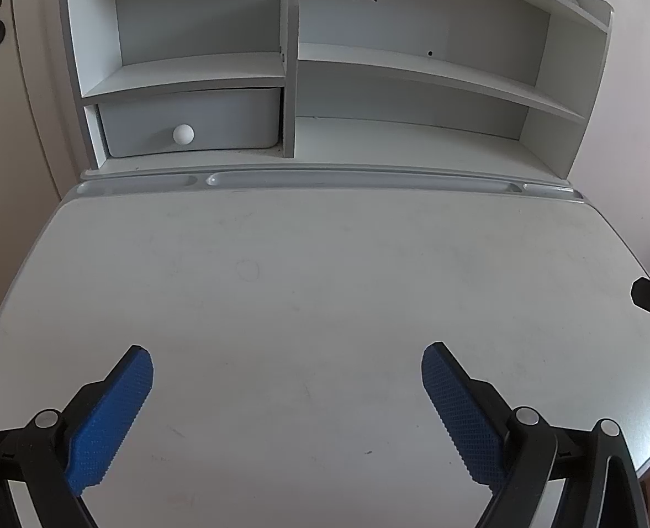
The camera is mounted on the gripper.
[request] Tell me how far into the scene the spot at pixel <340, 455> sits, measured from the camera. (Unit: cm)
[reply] 17.7 centimeters
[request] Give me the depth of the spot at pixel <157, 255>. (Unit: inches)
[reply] 10.6 inches
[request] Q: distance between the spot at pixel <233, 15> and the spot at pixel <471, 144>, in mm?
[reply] 435 millimeters
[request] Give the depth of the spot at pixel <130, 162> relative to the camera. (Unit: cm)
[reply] 37.4 centimeters
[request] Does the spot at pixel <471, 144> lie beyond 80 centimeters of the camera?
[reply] Nope
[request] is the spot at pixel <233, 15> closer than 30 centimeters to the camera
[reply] Nope
